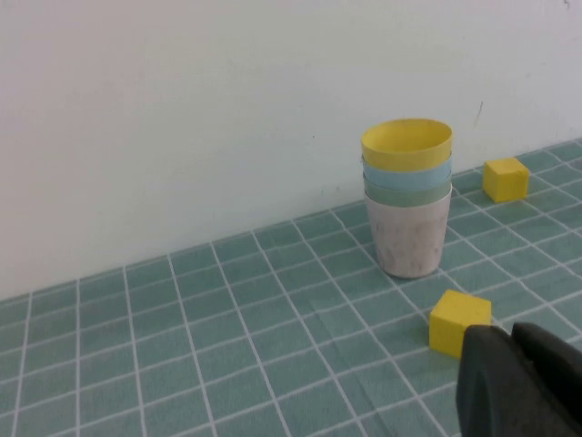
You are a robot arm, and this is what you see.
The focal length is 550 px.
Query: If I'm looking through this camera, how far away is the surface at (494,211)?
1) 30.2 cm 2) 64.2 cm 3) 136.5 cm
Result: 2
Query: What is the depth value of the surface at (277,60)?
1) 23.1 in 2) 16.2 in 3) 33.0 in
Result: 1
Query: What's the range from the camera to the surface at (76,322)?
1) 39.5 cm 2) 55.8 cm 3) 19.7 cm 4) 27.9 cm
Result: 2
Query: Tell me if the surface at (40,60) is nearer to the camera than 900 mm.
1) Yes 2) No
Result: 1
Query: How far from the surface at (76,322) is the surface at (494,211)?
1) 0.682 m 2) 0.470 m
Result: 2
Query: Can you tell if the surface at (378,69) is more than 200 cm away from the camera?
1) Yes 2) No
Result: 2
